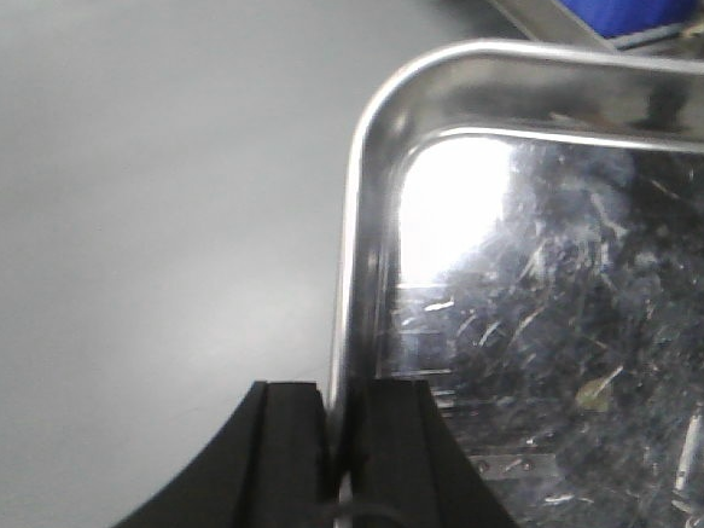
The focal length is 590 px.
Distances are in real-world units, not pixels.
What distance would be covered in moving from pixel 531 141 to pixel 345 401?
0.266ft

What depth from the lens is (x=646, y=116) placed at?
0.480 feet

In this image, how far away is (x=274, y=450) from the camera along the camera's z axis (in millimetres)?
89

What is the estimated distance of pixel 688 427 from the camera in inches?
5.85

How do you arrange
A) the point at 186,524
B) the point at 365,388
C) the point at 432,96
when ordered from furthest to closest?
the point at 432,96
the point at 365,388
the point at 186,524

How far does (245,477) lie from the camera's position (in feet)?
0.259

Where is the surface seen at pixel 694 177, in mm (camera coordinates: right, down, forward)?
(86, -22, 154)

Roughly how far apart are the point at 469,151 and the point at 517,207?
0.058 ft

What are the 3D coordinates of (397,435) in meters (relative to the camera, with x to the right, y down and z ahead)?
(0.007, 0.025, 0.090)

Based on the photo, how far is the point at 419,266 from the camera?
0.468ft

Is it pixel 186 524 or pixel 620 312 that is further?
pixel 620 312

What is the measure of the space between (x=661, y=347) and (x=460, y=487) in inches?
3.50

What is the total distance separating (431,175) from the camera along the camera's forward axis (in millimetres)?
145

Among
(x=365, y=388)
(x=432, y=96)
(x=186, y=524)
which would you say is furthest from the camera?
(x=432, y=96)

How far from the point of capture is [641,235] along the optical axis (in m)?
0.148

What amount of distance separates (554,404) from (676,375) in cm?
3.0

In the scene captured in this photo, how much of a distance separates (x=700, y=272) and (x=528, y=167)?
5.0cm

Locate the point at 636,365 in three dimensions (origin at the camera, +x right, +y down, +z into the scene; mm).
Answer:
(66, 24, 145)

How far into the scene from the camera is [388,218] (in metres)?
0.144

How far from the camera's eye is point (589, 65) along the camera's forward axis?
13.5cm

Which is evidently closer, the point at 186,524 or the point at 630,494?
the point at 186,524

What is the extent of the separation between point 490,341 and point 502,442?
0.024 meters
